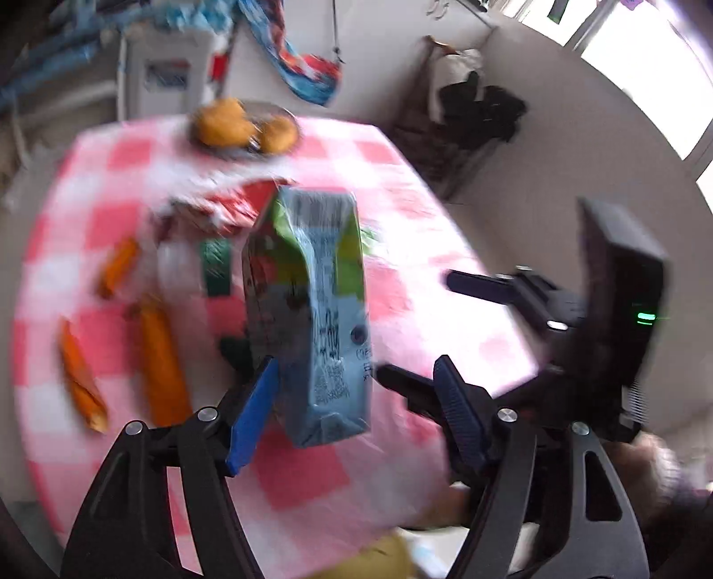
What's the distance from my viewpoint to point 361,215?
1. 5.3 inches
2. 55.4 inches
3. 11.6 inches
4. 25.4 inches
3.
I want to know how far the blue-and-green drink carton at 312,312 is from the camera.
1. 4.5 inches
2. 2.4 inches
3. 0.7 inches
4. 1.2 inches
1.
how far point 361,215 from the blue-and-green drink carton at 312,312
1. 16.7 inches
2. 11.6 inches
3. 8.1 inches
3.
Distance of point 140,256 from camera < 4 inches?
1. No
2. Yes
1.
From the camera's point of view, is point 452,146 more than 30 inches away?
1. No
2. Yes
2.
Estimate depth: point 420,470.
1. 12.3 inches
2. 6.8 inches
2.
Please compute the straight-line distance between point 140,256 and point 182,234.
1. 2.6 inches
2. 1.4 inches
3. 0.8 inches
1.
